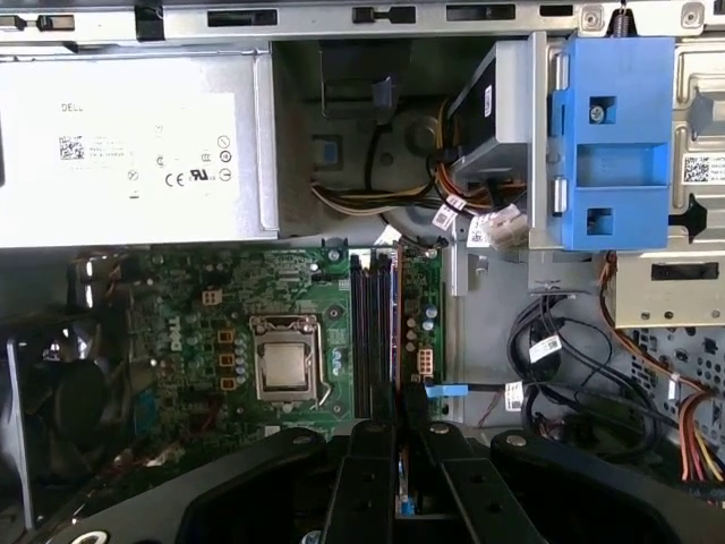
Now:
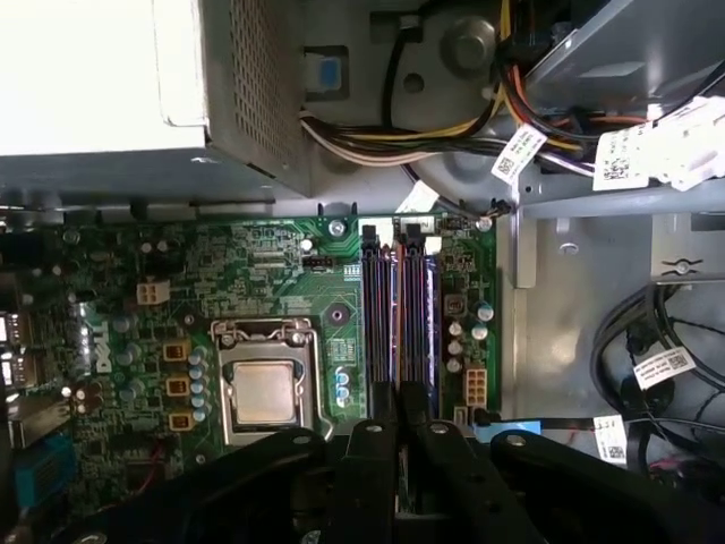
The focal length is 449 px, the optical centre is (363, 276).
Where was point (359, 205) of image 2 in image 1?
[349, 240]
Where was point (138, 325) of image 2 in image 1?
[200, 319]
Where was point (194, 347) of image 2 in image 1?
[237, 333]
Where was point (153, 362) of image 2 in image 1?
[209, 343]
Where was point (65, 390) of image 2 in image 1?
[152, 361]
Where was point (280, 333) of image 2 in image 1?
[295, 325]
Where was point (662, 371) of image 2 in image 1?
[543, 350]
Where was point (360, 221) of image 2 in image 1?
[350, 251]
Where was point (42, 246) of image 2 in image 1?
[138, 265]
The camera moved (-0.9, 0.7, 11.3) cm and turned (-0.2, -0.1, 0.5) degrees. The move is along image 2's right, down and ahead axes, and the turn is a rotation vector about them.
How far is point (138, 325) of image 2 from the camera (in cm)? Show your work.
In image 1: (200, 319)
Lens distortion: small
Without the rotation = (200, 319) rotated by (0.2, 0.1, -0.5) degrees = (201, 319)
Parallax in x = 201 - 138 = 63 px
Pixels from centre = 201 - 363 = -162 px
Depth = (focal length * move right - pixels from centre * move ahead) / parallax = (449 * (-0.9) - (-162) * 11.3) / 63 = (-404.1 - (-1830.6)) / 63 = 1426.5 / 63 = 22.6 cm
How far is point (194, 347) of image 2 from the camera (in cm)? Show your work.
In image 1: (237, 333)
Lens distortion: small
Without the rotation = (237, 333) rotated by (0.2, 0.1, -0.5) degrees = (238, 332)
Parallax in x = 238 - 194 = 44 px
Pixels from centre = 238 - 363 = -125 px
Depth = (focal length * move right - pixels from centre * move ahead) / parallax = (449 * (-0.9) - (-125) * 11.3) / 44 = (-404.1 - (-1412.5)) / 44 = 1008.4 / 44 = 22.9 cm
